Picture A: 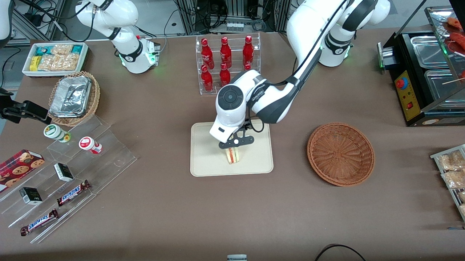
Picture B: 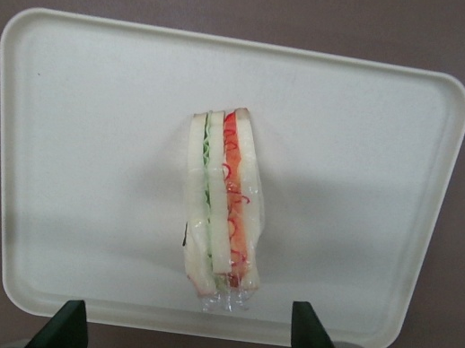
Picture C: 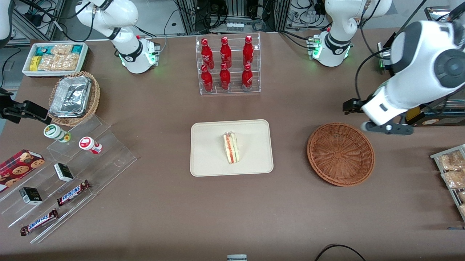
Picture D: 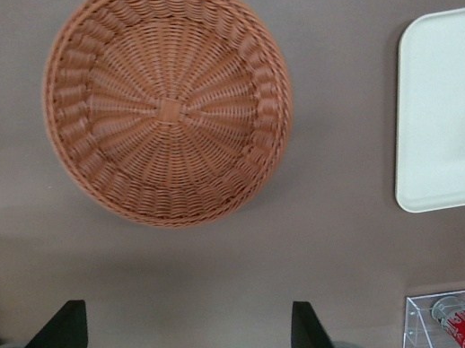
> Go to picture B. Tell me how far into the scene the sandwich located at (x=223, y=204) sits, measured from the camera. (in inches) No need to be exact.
9 inches
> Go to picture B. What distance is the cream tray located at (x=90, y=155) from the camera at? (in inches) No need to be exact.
12 inches
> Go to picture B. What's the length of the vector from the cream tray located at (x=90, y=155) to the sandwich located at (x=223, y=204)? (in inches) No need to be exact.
5 inches
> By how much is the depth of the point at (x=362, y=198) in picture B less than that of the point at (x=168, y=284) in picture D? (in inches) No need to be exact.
9 inches
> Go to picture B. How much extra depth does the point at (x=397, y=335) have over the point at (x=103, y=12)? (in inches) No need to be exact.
2 inches
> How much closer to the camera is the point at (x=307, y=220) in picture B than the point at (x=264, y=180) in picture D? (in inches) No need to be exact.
5 inches
